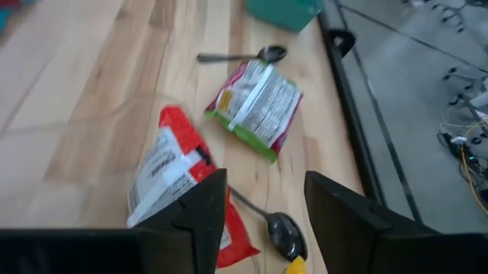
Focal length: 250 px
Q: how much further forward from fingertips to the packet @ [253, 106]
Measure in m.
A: 0.212 metres
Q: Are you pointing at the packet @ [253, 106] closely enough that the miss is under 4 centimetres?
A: yes
